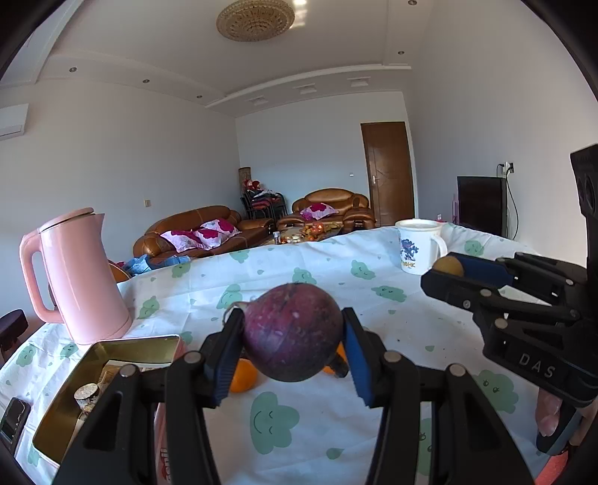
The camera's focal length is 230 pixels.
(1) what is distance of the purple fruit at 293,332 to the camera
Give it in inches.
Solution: About 3.5 inches from the camera.
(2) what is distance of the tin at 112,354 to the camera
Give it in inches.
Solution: Close to 8.6 inches.
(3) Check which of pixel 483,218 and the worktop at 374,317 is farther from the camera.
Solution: Pixel 483,218 lies farther out.
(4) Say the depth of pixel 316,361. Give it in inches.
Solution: 3.5 inches.
